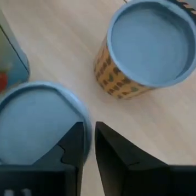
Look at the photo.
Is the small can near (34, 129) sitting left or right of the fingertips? left
